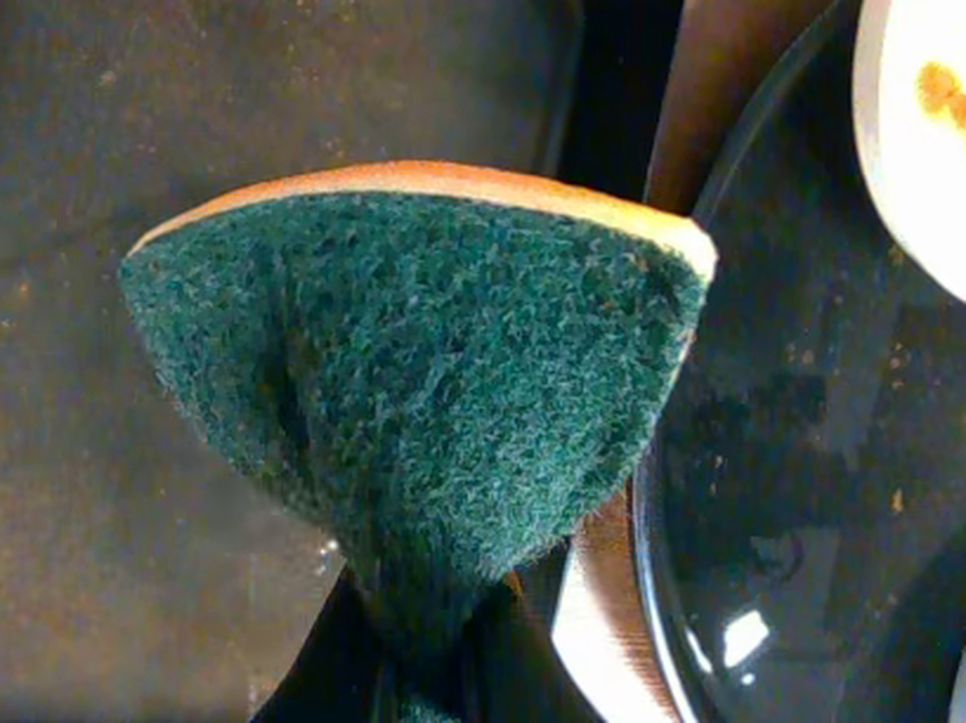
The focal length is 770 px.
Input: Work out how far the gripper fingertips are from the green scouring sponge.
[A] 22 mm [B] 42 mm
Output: [B]
